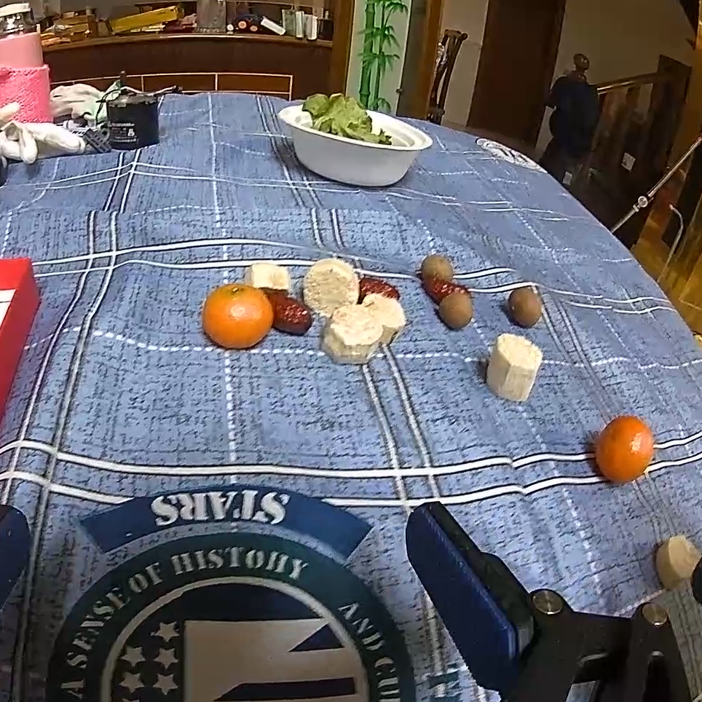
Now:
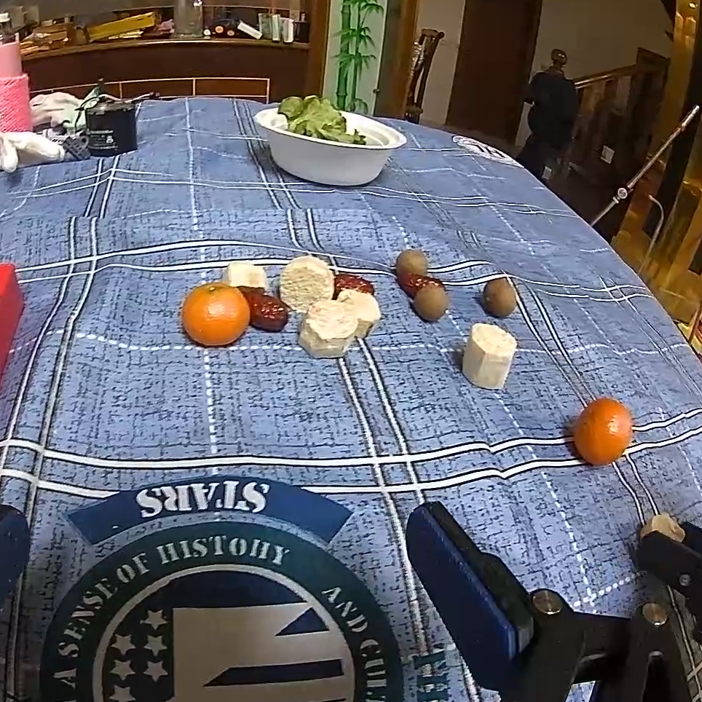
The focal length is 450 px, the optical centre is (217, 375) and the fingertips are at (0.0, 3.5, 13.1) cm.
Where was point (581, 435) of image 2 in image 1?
[603, 452]
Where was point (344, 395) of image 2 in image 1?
[367, 404]
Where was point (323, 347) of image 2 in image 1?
[347, 353]
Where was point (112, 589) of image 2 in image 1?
[124, 599]
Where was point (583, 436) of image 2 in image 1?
[605, 453]
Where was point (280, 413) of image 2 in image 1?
[302, 421]
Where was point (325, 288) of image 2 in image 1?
[349, 292]
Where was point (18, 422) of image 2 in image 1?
[31, 423]
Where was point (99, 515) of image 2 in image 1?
[112, 521]
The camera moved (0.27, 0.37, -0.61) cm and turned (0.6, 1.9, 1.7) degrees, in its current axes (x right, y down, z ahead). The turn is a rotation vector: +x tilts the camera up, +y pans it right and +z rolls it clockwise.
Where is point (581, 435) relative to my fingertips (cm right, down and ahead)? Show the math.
Same point in image 1: (603, 452)
Lens distortion: too large to triangulate
Estimated depth ≈ 17.2 cm
Right of the camera ≈ 18.6 cm
Down from the camera ≈ 3.1 cm
Offset = (right, down, depth) − fingertips = (18.6, 3.1, 17.2) − (0.0, 3.5, 13.1) = (18.6, -0.4, 4.1) cm
If I closed now, would that point be between the fingertips? no
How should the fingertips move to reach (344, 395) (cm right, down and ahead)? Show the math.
Same point in image 1: (367, 404)
Lens distortion: small
With the camera's turn undone = (367, 404) rotated by (-0.6, -1.9, -1.7) degrees = (352, 404)
Parallax in y = 404 − 395 = 9 px, too small to triangulate
Estimated depth ≈ 20.6 cm
Right of the camera ≈ 6.0 cm
Down from the camera ≈ 1.0 cm
Offset = (right, down, depth) − fingertips = (6.0, 1.0, 20.6) − (0.0, 3.5, 13.1) = (6.0, -2.5, 7.5) cm
If I closed now, would that point be between the fingertips? no
